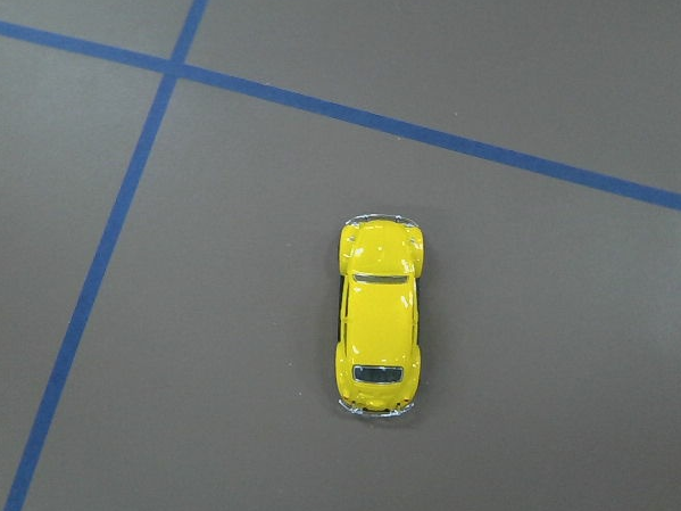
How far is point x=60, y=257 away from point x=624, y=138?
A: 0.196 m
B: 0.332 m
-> B
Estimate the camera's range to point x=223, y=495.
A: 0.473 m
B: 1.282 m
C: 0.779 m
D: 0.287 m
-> D
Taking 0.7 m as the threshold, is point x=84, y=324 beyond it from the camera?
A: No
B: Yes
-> A
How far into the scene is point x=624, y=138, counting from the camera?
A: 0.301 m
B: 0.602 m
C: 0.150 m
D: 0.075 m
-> A
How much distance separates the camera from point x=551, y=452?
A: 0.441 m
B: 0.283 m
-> B
